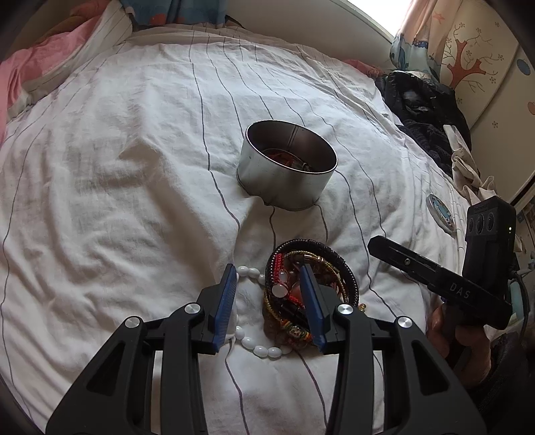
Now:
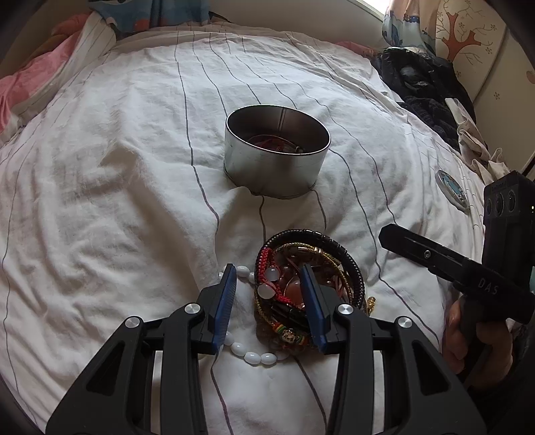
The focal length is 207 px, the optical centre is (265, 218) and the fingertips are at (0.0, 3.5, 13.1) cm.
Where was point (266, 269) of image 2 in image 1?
[279, 272]
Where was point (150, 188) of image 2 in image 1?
[175, 188]
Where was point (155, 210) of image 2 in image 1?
[178, 210]
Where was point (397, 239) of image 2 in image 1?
[382, 248]
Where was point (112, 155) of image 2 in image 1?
[132, 150]
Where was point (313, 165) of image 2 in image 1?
[320, 183]
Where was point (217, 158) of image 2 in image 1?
[231, 166]
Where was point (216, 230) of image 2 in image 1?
[237, 235]
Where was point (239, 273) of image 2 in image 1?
[250, 275]
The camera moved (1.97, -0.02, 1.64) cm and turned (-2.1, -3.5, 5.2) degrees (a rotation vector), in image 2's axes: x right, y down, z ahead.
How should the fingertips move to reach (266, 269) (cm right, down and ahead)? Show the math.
In image 1: (279, 272)
Lens distortion: small
Without the rotation = (279, 272) rotated by (2.1, 3.5, -5.2) degrees = (296, 262)
Parallax in x = 296 - 266 = 30 px
Pixels from centre = 296 - 265 = 31 px
Depth = (focal length * move right - pixels from centre * move ahead) / parallax = (207 * 1.97 - 31 * 1.64) / 30 = (407.79 - 50.84) / 30 = 356.95 / 30 = 11.9 cm
Right of the camera = (x - centre x) * depth / focal length = (266 - 265) * 11.9 / 207 = 0.1 cm
Down from the camera = (y - centre y) * depth / focal length = (269 - 218) * 11.9 / 207 = 2.9 cm
Offset = (right, down, depth) - fingertips = (0.1, 2.9, 11.9) - (0.0, 3.5, 13.1) = (0.1, -0.6, -1.2) cm
Is that point where the fingertips would close? yes
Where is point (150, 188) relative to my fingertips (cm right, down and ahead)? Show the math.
In image 1: (175, 188)
Lens distortion: too large to triangulate
Depth ≈ 12.5 cm
Right of the camera ≈ -7.9 cm
Down from the camera ≈ -2.1 cm
Offset = (right, down, depth) - fingertips = (-7.9, -2.1, 12.5) - (0.0, 3.5, 13.1) = (-7.9, -5.6, -0.6) cm
Is that point where the fingertips would close? no
